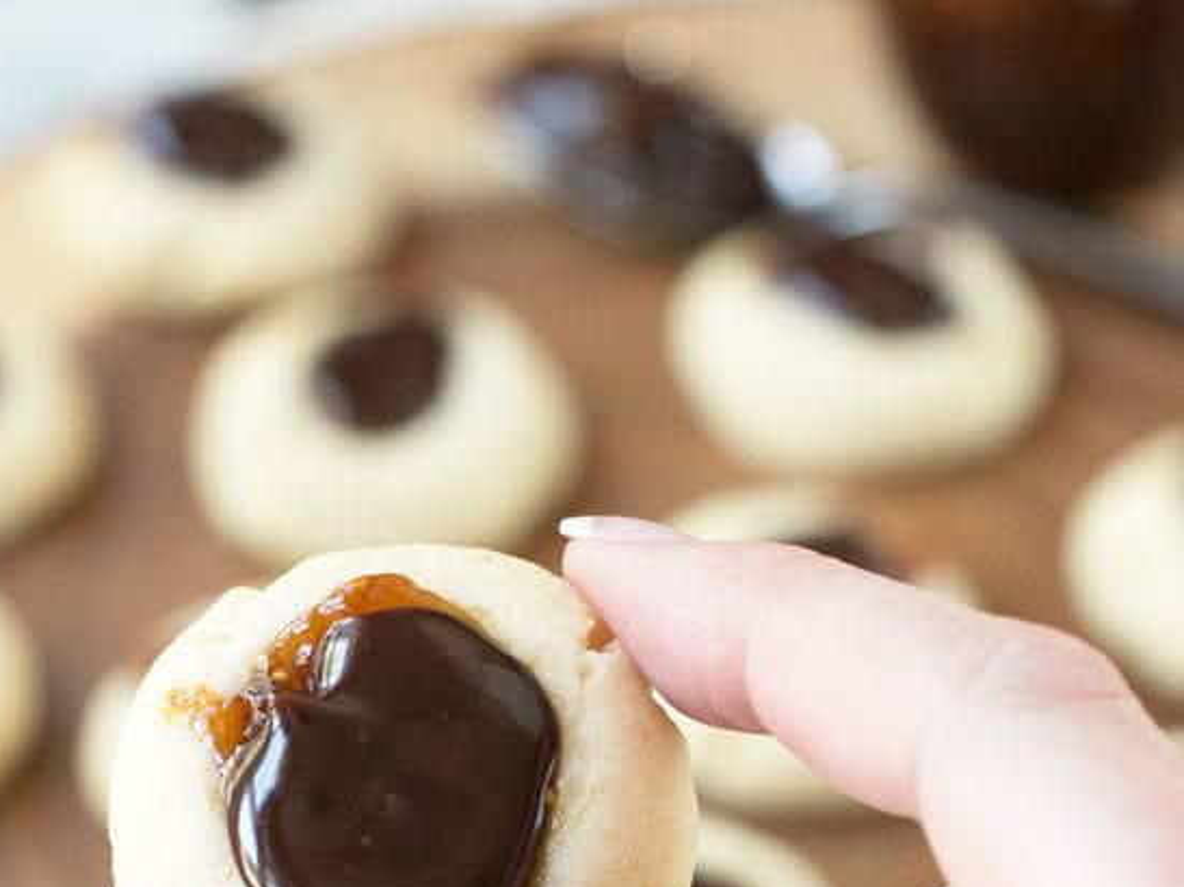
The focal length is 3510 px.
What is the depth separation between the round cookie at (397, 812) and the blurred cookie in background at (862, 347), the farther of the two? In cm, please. 21.8 cm
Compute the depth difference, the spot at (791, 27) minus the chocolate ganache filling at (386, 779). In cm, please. 30.2 cm
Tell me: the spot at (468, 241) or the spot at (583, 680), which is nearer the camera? the spot at (583, 680)
